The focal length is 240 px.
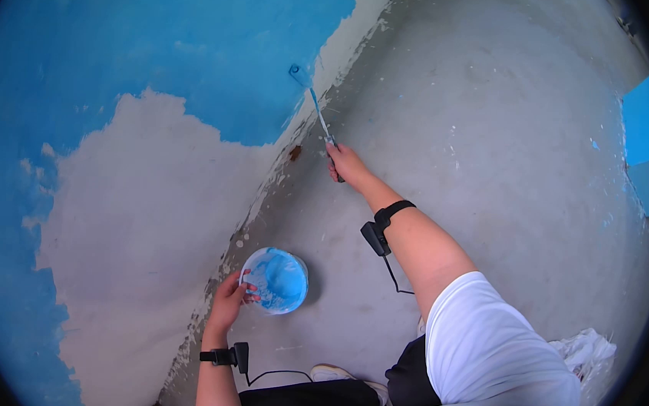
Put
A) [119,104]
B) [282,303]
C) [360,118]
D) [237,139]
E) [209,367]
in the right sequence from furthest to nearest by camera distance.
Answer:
[360,118], [282,303], [237,139], [209,367], [119,104]

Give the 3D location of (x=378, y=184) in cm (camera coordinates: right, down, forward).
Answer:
(10.2, -3.3, 43.7)

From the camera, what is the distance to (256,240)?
2.418ft

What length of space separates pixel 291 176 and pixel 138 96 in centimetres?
52.6

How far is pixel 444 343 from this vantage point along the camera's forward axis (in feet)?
0.643

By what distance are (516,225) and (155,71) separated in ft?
3.049

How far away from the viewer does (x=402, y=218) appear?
357mm

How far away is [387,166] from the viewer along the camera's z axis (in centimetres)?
65.7

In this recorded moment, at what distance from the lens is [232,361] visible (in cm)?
37.5

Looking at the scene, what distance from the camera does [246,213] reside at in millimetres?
736

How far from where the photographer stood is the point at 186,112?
1.090 ft

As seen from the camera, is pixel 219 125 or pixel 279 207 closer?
pixel 219 125

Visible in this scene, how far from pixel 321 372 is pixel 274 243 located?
45.8 cm

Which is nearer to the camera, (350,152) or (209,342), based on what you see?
(209,342)

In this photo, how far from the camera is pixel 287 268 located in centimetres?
66.5

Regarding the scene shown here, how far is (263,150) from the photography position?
2.041 ft

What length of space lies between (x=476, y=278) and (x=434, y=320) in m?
0.072

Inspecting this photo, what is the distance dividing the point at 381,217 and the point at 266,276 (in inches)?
16.96

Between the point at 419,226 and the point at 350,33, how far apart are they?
647 mm

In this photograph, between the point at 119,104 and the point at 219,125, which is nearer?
the point at 119,104

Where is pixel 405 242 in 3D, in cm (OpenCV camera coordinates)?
(11.9, 5.9, 33.0)

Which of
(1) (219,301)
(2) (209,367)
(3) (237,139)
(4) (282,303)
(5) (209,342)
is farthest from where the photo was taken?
(4) (282,303)

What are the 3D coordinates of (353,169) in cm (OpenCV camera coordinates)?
(5.8, -6.7, 47.5)
